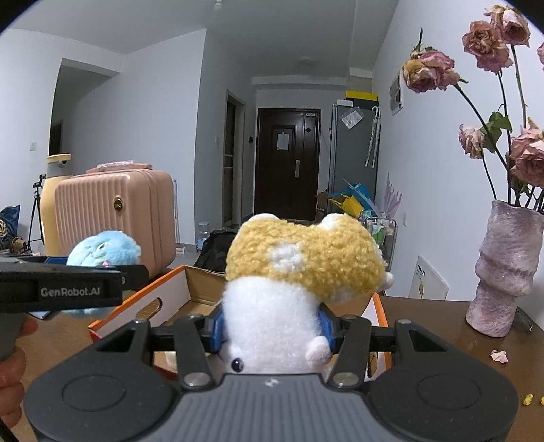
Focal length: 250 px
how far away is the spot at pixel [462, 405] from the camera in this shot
The spot at pixel [462, 405] sits about 37 mm away.
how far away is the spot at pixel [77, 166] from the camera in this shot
The spot at pixel [77, 166] sits about 2905 mm away.
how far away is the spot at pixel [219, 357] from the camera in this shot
The spot at pixel [219, 357] sits about 96 mm away.
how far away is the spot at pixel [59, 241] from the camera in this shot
The spot at pixel [59, 241] sits about 470 mm away.
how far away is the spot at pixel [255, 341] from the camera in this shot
The spot at pixel [255, 341] sits about 97 mm away.
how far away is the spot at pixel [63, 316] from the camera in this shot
The spot at pixel [63, 316] sits about 333 mm away.
